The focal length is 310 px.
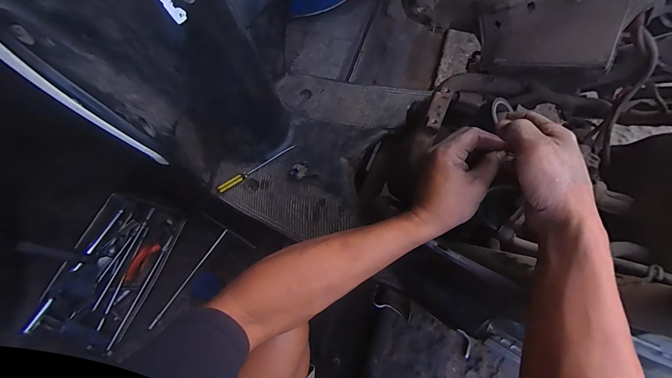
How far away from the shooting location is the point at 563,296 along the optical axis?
251 millimetres

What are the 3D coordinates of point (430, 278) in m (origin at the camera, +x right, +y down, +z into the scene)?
(0.132, 0.124, 0.431)

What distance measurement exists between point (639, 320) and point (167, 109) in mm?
632

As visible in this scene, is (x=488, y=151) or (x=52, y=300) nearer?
(x=488, y=151)

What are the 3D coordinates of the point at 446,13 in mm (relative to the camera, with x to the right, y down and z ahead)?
(152, -243, 428)

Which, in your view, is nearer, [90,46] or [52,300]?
[90,46]

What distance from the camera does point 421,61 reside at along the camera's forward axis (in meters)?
1.15

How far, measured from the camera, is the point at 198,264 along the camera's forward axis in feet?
2.64

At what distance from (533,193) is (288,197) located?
453 mm

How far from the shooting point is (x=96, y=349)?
0.70 metres

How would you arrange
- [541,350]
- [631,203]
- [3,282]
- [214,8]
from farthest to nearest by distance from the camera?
[3,282] > [214,8] > [631,203] > [541,350]

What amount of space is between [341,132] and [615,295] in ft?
1.73

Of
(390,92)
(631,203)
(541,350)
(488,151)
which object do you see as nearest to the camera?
(541,350)

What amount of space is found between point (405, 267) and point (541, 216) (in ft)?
0.76

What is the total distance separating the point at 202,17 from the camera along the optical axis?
17.75 inches

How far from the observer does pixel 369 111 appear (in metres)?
0.69

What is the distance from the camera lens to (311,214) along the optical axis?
2.000 feet

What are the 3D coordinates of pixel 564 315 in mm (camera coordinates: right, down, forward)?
(181, 101, 247)

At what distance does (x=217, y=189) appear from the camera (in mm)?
650

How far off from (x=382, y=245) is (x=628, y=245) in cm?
27.3

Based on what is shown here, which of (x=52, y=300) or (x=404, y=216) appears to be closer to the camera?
(x=404, y=216)

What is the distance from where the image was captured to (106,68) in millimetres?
414

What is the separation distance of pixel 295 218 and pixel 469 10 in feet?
1.44
